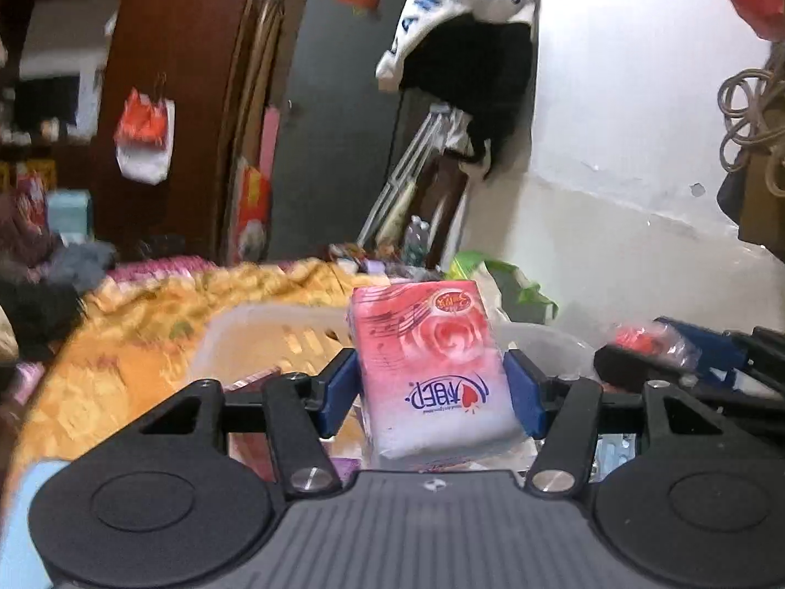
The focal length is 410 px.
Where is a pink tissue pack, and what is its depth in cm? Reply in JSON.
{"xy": [435, 401], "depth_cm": 12.6}
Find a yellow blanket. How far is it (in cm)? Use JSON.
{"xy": [127, 356], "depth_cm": 67.8}
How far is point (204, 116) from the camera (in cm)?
184.5
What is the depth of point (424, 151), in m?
1.798
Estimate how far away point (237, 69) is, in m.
1.943
